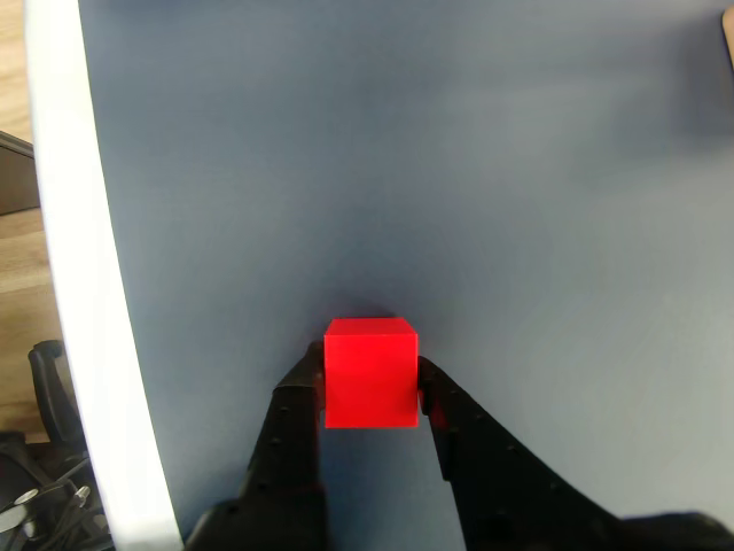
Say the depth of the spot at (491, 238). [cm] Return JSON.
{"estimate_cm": 16.3}
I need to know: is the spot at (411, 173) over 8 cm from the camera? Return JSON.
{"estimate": true}
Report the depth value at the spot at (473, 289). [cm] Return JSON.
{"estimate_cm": 16.3}
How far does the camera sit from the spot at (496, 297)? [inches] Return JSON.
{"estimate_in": 6.4}
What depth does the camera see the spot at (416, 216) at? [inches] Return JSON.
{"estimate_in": 6.4}
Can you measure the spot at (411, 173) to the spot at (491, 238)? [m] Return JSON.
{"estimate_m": 0.033}
